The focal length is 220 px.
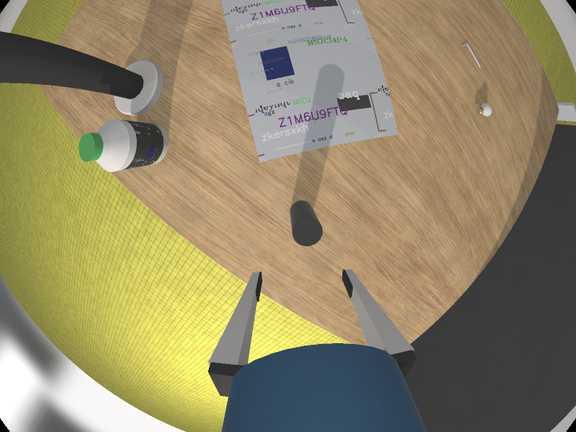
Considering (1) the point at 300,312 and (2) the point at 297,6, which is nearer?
(2) the point at 297,6

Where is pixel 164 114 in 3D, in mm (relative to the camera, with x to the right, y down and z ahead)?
(-185, -153, 267)

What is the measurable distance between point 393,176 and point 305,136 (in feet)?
0.480

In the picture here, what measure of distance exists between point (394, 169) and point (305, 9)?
0.935ft

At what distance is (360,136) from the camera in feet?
0.938

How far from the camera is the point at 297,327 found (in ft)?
4.388

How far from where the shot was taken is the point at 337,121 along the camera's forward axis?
0.279 m

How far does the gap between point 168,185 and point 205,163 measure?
2.79 inches

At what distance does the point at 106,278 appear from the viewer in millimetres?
1219

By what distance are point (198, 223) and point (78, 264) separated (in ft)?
6.101

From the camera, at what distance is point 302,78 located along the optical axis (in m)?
0.261

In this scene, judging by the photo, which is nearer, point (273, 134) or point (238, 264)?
point (273, 134)

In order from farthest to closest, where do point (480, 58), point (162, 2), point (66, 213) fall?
point (66, 213), point (480, 58), point (162, 2)

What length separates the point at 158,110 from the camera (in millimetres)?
265

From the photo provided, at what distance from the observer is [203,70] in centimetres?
25.1

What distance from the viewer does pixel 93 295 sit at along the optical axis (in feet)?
4.187

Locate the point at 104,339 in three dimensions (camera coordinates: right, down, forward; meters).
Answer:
(-1.923, 1.295, 1.456)
